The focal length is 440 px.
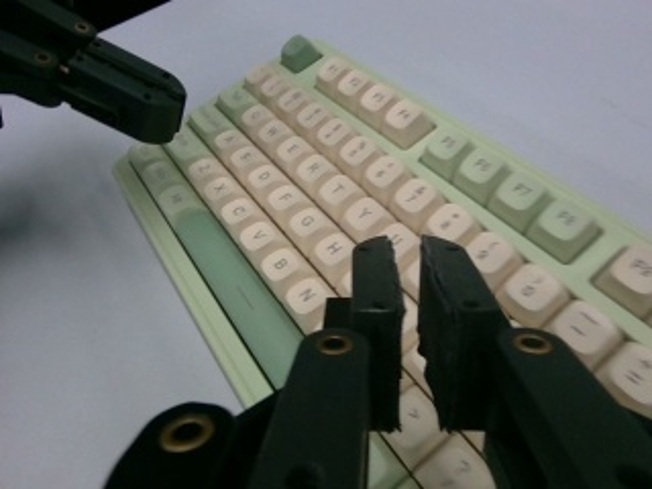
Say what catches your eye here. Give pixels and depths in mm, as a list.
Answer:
- keyboard (343, 131): 204 mm

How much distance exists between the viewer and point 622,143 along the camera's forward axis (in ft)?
0.671

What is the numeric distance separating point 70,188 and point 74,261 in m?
0.064

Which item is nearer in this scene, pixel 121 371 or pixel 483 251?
pixel 483 251

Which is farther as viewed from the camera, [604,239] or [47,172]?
[47,172]

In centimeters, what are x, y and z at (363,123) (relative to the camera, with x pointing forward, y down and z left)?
(21.3, -5.9, -1.9)

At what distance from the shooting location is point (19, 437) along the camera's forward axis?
0.620 feet

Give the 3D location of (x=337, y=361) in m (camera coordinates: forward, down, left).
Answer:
(0.062, 0.016, -0.002)

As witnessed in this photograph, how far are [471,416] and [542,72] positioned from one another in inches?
9.61

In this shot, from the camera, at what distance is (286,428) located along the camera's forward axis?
0.051 meters

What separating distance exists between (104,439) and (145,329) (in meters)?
0.047

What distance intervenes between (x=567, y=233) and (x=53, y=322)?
0.229 m

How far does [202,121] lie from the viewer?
0.244 meters

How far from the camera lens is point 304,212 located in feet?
0.607

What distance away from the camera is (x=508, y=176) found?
6.40 inches

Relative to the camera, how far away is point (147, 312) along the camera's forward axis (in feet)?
0.695

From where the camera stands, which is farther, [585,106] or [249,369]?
[585,106]

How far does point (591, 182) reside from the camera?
19.5 centimetres
